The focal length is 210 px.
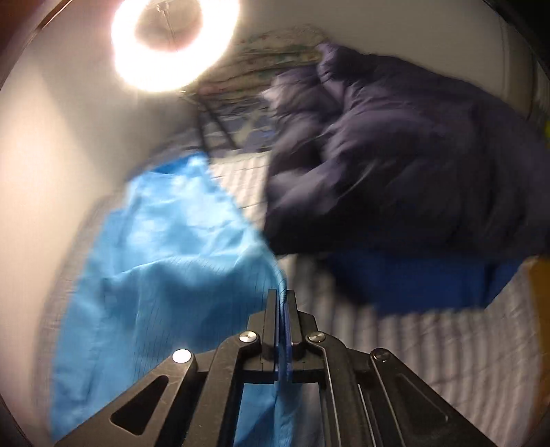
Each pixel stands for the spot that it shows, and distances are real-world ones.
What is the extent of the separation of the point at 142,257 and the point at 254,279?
0.734 feet

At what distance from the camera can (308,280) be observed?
0.223 meters

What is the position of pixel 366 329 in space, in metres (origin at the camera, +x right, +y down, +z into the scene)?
(0.093, 0.090, 0.179)

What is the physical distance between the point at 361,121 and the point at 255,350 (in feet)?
0.522

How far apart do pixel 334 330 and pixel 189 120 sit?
3.367ft

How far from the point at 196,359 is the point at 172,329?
125 mm

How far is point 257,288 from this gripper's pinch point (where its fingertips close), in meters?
0.037

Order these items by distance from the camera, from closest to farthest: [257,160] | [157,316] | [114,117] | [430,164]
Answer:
[430,164], [157,316], [257,160], [114,117]

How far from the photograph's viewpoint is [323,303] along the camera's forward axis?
20.6 cm

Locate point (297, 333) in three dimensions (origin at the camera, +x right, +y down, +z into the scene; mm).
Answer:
(11, 40, 82)

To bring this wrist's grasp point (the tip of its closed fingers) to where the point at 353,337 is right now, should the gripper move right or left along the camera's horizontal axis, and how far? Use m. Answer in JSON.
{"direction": "right", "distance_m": 0.078}

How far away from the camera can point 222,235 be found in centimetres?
26.4

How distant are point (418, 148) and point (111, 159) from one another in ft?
2.736

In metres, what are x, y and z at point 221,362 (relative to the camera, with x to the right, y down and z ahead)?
(-0.017, 0.043, 0.063)

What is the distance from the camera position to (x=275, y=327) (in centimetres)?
8.9

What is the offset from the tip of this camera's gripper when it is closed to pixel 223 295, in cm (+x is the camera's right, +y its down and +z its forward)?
(-4.1, 1.2, 4.0)

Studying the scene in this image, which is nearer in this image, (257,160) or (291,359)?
(291,359)

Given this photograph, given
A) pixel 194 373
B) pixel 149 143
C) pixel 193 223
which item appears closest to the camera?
pixel 194 373

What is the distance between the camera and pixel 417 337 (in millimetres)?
157

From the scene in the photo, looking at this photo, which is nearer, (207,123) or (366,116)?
(366,116)

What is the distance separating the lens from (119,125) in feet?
1.809

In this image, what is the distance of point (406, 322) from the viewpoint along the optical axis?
6.69 inches

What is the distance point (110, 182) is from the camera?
566mm

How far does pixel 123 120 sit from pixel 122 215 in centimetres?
49.7

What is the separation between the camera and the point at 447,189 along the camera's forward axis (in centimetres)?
11.4

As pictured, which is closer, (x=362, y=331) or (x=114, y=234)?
(x=362, y=331)

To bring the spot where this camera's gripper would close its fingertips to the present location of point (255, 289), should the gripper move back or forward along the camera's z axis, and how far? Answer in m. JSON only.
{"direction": "forward", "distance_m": 0.035}
